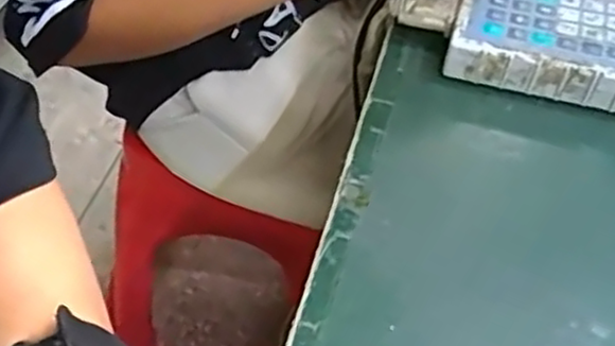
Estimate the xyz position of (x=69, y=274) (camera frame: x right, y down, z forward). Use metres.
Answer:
(-0.099, 0.042, 0.293)

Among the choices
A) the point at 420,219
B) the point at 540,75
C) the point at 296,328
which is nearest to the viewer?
the point at 296,328

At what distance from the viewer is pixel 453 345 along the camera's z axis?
35.4cm

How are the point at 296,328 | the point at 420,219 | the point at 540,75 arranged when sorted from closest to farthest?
the point at 296,328, the point at 420,219, the point at 540,75

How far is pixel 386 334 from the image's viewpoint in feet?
1.175

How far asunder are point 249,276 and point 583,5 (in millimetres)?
805

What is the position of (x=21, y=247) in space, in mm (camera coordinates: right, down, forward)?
(-118, 31, 291)

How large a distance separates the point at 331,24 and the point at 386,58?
0.925ft

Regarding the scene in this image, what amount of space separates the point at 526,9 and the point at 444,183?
0.144 meters

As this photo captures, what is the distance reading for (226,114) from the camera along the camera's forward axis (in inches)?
26.76

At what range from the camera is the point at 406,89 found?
1.572 ft

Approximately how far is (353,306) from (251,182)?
14.59 inches

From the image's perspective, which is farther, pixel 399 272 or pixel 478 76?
pixel 478 76

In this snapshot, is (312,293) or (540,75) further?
(540,75)

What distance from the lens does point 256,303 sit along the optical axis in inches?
46.74

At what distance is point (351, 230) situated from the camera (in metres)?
0.400

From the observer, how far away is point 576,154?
446 mm

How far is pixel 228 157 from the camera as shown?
0.714m

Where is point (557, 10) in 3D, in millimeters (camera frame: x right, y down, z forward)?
(156, -104, 495)

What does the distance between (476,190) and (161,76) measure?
0.397 m

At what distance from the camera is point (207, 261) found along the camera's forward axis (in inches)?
48.45

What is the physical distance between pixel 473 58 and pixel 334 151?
234 millimetres
